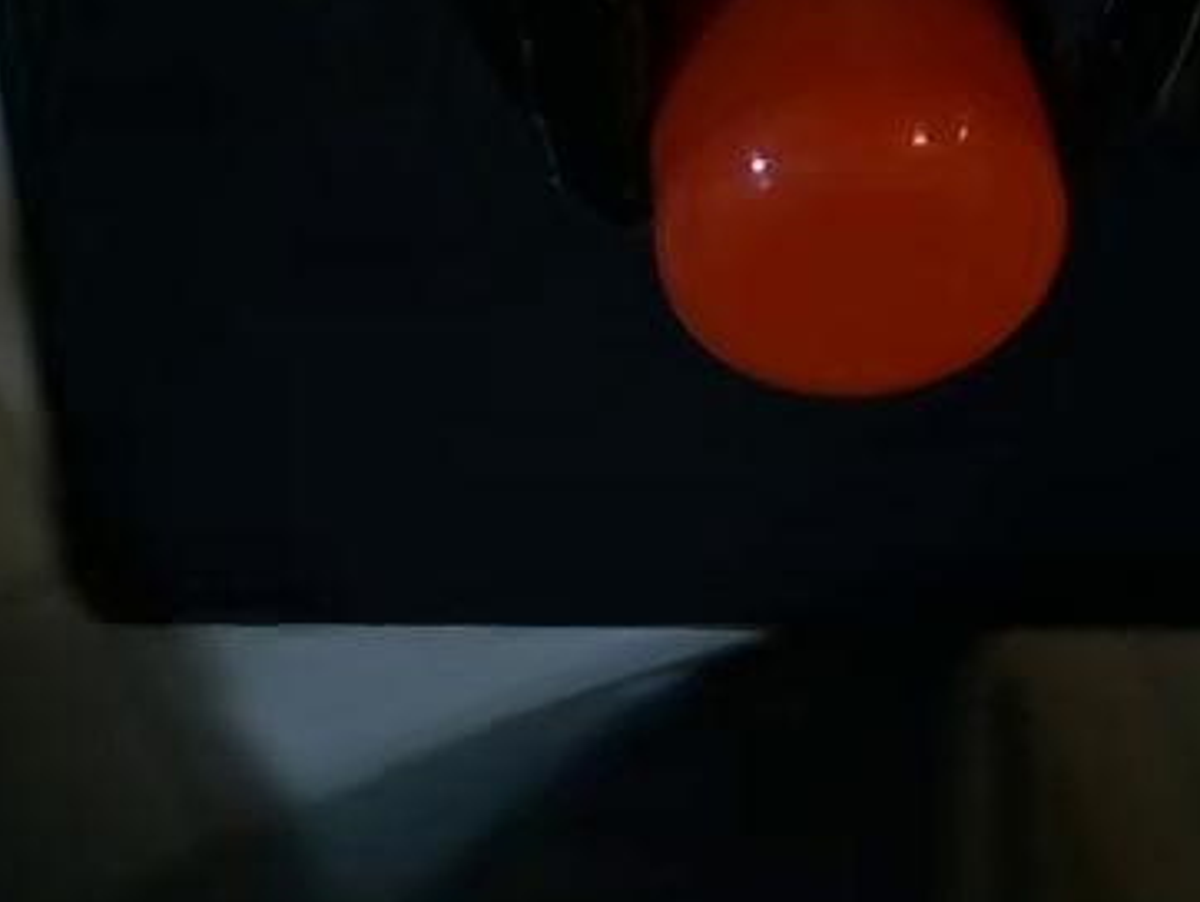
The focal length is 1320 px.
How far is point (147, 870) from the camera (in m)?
0.871
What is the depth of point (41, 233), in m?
0.798
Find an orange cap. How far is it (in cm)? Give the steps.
Location: (853, 157)
Edges: (667, 92), (1035, 92)
Apparent span = 1035 - 667 = 368 px
Physical span: about 2.2 cm
Distance = focal length * physical span / apparent span = 1320 * 2.2 / 368 = 7.9 cm
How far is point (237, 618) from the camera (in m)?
0.828
